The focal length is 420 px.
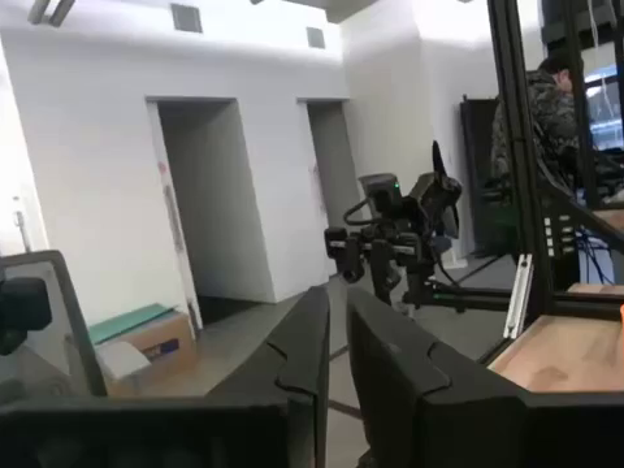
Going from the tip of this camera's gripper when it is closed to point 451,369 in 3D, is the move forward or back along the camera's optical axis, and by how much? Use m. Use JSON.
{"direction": "back", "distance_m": 0.043}

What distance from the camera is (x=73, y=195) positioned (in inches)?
114.68

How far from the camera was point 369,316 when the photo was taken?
8.9cm

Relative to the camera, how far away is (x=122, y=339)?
2.739m

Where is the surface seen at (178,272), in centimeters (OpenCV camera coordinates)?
(-105.7, 30.3, 334.3)

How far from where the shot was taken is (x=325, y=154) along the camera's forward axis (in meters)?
4.346

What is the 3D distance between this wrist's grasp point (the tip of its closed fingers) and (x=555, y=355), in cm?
59.3

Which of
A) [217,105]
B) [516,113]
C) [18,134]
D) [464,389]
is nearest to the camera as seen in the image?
[464,389]

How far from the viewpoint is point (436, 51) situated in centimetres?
393.1

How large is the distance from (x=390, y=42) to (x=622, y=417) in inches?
176.71

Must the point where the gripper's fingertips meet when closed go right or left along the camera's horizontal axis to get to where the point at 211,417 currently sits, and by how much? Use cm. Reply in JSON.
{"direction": "left", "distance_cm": 1.7}

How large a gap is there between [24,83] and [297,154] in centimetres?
222.8

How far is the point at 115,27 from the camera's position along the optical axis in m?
3.127

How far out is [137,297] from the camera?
10.308 feet

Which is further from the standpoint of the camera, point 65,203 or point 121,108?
point 121,108

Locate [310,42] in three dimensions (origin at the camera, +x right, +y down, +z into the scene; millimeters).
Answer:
(-21, -1922, 4233)

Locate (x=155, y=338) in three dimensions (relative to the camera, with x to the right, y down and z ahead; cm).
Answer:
(-105.8, 70.6, 283.9)

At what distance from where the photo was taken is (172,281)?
330.8cm

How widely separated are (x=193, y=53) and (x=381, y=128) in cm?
190.7

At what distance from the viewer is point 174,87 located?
3.396 meters

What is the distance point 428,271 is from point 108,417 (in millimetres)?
912

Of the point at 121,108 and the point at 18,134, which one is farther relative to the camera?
the point at 121,108

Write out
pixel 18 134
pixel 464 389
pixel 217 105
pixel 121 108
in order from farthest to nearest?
pixel 217 105 → pixel 121 108 → pixel 18 134 → pixel 464 389

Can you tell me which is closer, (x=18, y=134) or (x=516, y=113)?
(x=516, y=113)

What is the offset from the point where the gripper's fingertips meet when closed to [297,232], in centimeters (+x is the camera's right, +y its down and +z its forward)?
(-15.3, -3.8, 394.7)

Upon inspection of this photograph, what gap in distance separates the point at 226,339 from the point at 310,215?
1481 millimetres

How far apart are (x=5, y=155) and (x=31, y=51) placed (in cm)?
77.0
